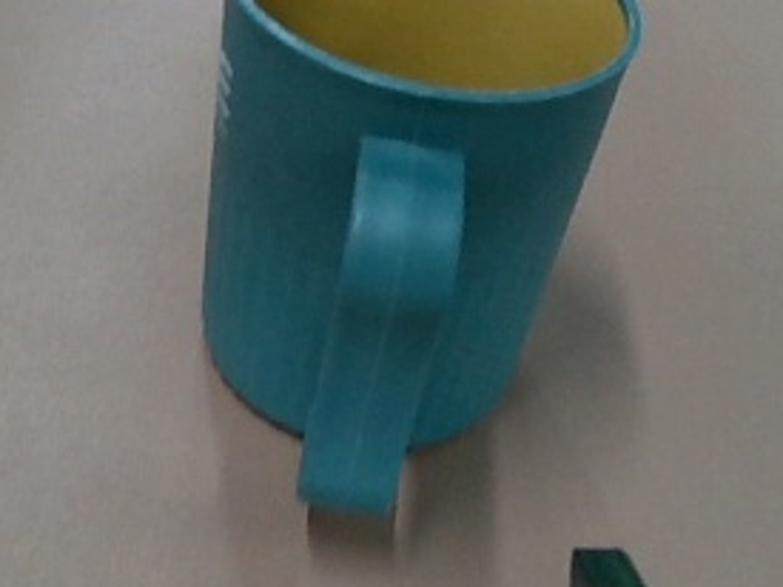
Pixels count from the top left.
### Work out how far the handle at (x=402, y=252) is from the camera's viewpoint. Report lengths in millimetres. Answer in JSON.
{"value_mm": 171}

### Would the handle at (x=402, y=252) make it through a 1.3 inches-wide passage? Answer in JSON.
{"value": true}

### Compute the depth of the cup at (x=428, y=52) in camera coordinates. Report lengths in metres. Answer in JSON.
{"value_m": 0.255}

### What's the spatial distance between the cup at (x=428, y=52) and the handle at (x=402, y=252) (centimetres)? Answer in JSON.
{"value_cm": 9.3}

